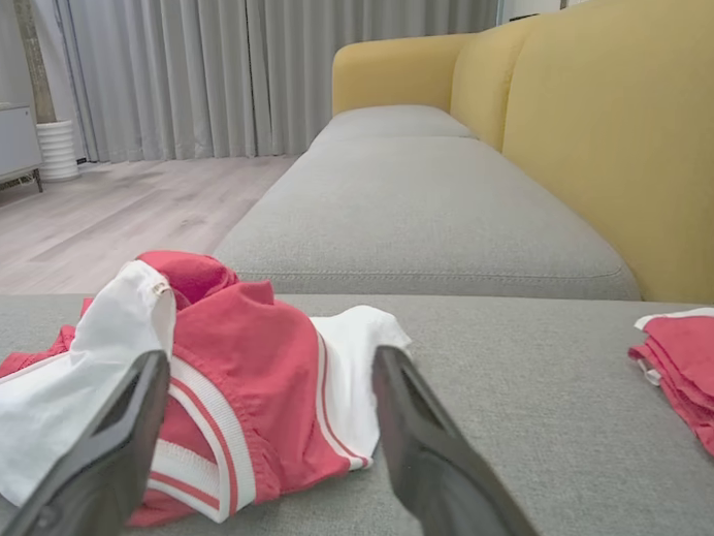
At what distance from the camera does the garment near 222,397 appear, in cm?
Approx. 21.6 centimeters.
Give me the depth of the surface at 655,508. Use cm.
Approx. 24.0 centimeters.
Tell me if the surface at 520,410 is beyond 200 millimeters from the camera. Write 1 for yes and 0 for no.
1
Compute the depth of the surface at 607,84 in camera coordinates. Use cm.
Approx. 88.5 centimeters.
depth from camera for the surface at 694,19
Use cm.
Approx. 67.5 centimeters.
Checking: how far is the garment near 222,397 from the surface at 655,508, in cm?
Approx. 20.0 centimeters.
